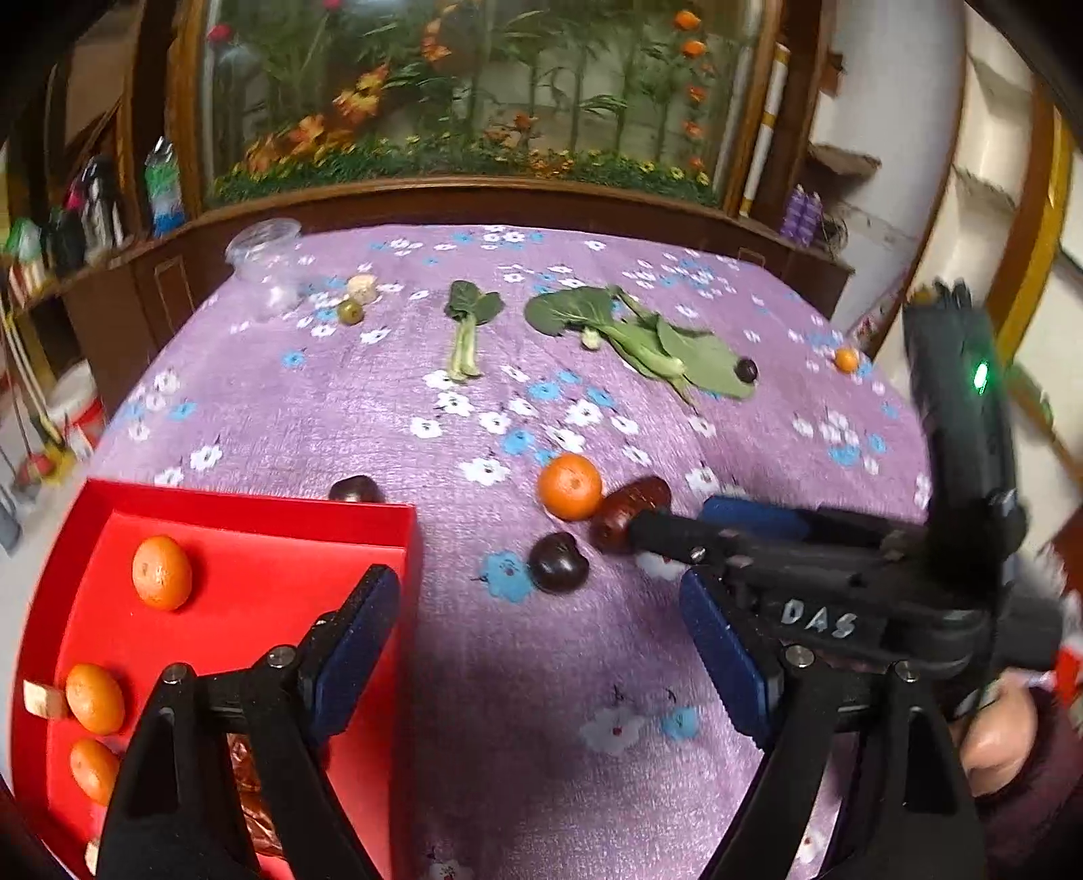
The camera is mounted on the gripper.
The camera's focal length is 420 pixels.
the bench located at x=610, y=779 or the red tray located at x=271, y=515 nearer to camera The bench, it seems.
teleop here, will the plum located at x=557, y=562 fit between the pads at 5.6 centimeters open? yes
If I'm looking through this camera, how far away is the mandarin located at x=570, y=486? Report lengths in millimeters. Depth: 202 millimeters.
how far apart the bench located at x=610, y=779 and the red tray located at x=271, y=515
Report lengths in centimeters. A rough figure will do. My estimate is 19 centimeters.
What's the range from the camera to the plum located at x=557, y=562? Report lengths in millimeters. Close to 179 millimeters.
